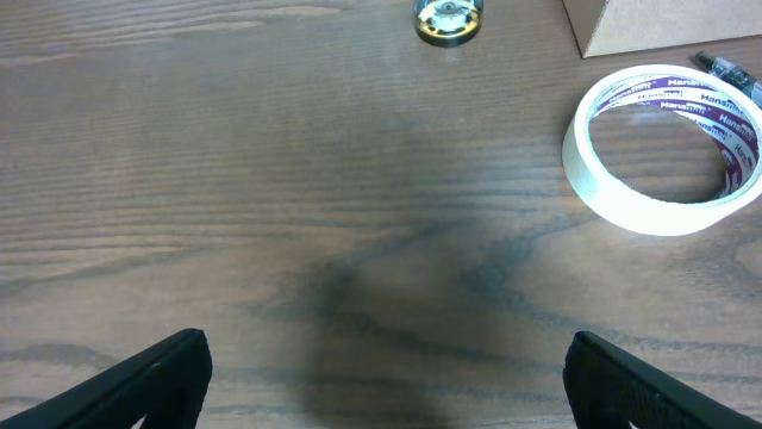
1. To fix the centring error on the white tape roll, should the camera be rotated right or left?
right
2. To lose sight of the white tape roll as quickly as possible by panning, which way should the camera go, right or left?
left
